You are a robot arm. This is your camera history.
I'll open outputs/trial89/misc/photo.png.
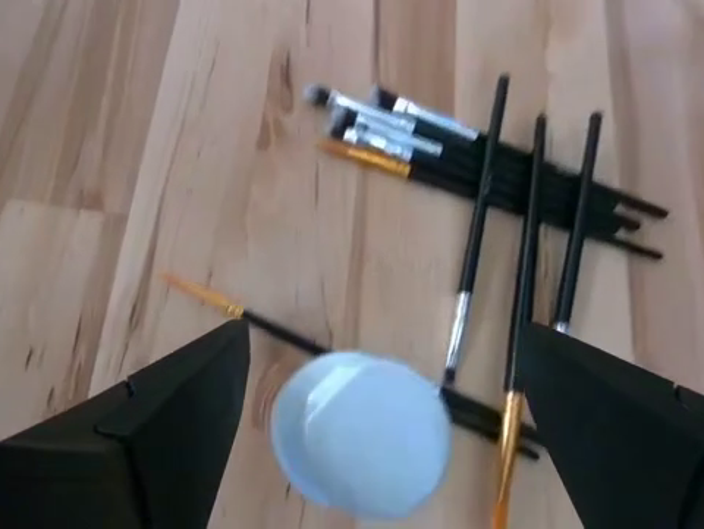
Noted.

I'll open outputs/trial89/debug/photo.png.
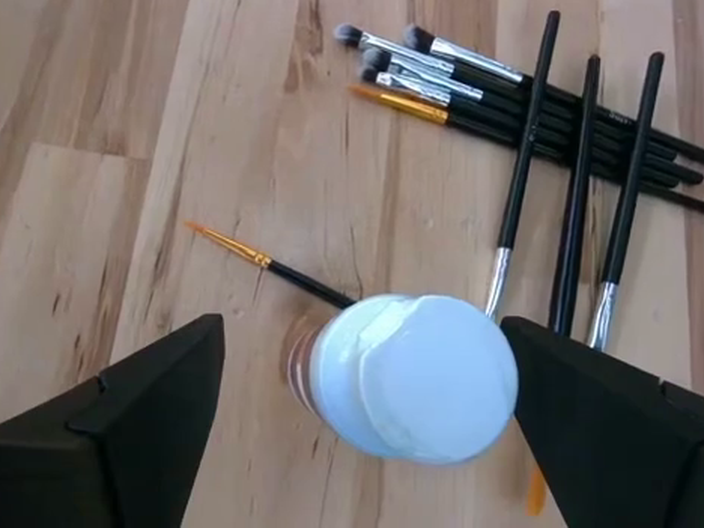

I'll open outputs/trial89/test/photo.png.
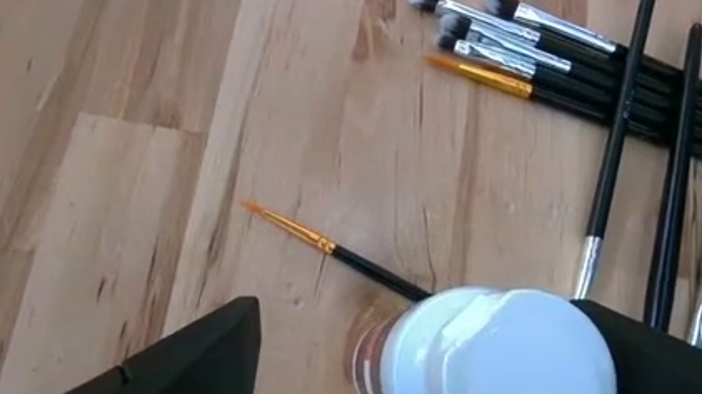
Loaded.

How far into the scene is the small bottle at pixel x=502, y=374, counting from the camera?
The distance from the camera to the small bottle at pixel x=502, y=374 is 7.7 cm.
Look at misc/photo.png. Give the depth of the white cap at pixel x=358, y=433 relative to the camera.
The scene depth at the white cap at pixel x=358, y=433 is 8.2 cm.
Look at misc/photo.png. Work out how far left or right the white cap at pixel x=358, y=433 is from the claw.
The left/right displacement of the white cap at pixel x=358, y=433 relative to the tool tip is 0.7 cm left.
